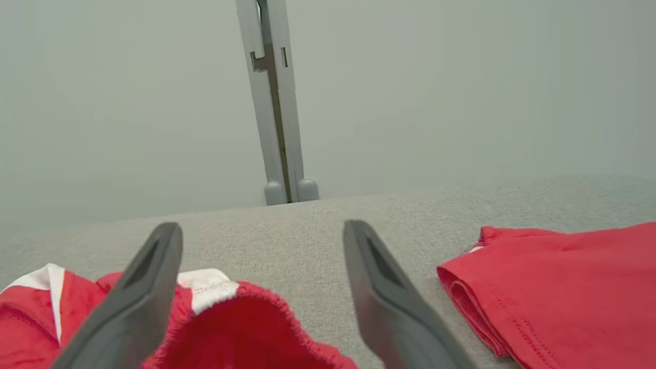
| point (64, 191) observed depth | 824 mm |
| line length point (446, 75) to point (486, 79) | 70 mm |
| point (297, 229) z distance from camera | 417 mm |
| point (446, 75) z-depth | 784 mm |
